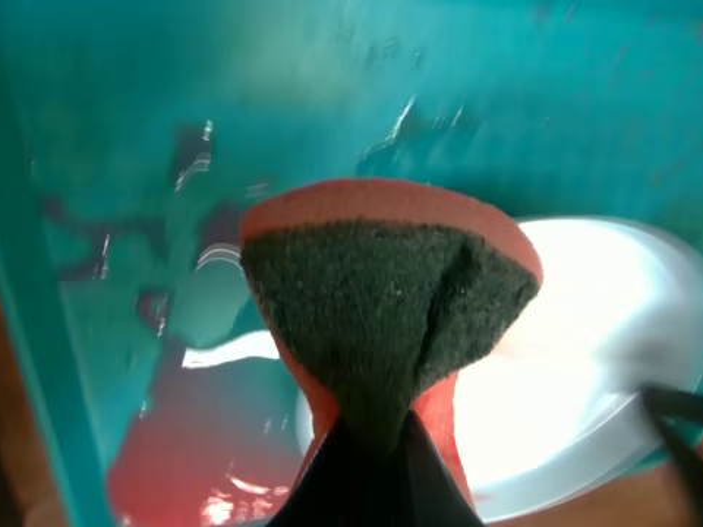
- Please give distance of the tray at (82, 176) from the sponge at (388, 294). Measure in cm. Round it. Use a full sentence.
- A straight line from the tray at (82, 176) to the sponge at (388, 294) would be 14 centimetres long.
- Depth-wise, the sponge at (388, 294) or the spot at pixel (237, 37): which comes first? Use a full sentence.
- Comparing the sponge at (388, 294) with the spot at pixel (237, 37), the nearer to the camera is the sponge at (388, 294).
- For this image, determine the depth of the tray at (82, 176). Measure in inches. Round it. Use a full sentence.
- The range from the camera to the tray at (82, 176) is 7 inches.
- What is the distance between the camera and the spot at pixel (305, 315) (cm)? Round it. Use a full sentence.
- The spot at pixel (305, 315) lies at roughly 9 centimetres from the camera.
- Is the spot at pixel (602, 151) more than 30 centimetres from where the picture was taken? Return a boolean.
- false
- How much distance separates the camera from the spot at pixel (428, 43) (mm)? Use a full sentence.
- The camera sees the spot at pixel (428, 43) at a depth of 187 millimetres.
